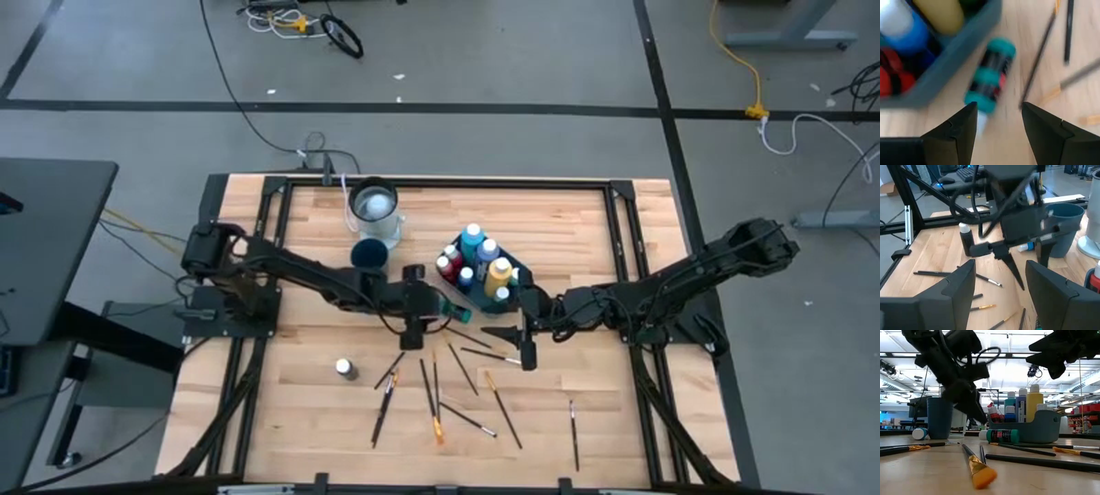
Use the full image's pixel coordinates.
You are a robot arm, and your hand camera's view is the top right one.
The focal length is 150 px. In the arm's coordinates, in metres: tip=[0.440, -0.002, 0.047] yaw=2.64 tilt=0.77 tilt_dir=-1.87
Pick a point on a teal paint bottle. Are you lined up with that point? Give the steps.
Teal paint bottle: pixel (990, 75)
Where the gripper would land if lowered vertically: (1006, 120)
Offset right in the image ≈ -0.010 m
Offset up in the image ≈ 0.037 m
Image right, in the arm's axes = (cos(yaw), sin(yaw)) = (cos(2.64), sin(2.64)) = (-0.877, 0.481)
Image up, in the arm's axes = (-sin(yaw), cos(yaw)) = (-0.481, -0.877)
Move = offset right × image right + offset up × image up = -0.010 × (-0.877, 0.481) + 0.037 × (-0.481, -0.877) = (-0.009, -0.037) m
Target = tip + move = (0.440, -0.002) + (-0.009, -0.037) = (0.431, -0.039) m
Distance to move = √((-0.009)² + (-0.037)²) = 0.038 m
Lined up (within 0.02 m)? 0.038 ≥ 0.02, so no
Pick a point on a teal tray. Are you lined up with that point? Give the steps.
Teal tray: pixel (954, 59)
Where the gripper would land if lowered vertically: (1006, 120)
Offset right in the image ≈ -0.047 m
Offset up in the image ≈ 0.057 m
Image right, in the arm's axes = (cos(yaw), sin(yaw)) = (cos(2.64), sin(2.64)) = (-0.877, 0.481)
Image up, in the arm's axes = (-sin(yaw), cos(yaw)) = (-0.481, -0.877)
Move = offset right × image right + offset up × image up = -0.047 × (-0.877, 0.481) + 0.057 × (-0.481, -0.877) = (0.014, -0.073) m
Target = tip + move = (0.440, -0.002) + (0.014, -0.073) = (0.454, -0.075) m
Distance to move = √(0.014² + (-0.073)²) = 0.074 m
Lined up (within 0.02 m)? 0.074 ≥ 0.02, so no
